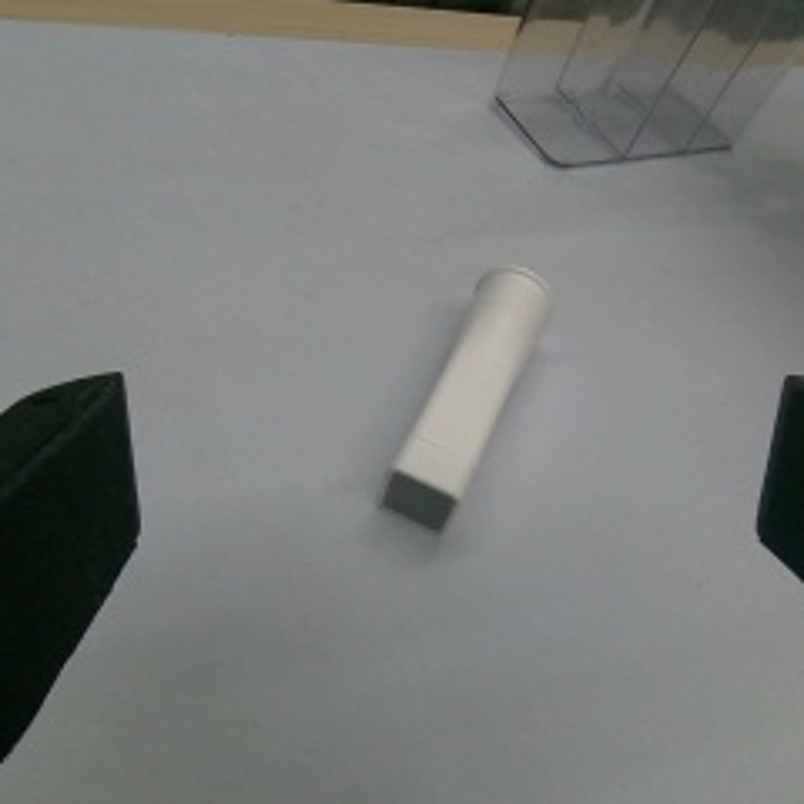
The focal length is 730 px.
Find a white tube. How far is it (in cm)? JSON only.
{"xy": [507, 313], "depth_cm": 22.2}
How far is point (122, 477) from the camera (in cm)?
8.8
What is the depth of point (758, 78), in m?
0.36
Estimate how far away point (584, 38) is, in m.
0.31
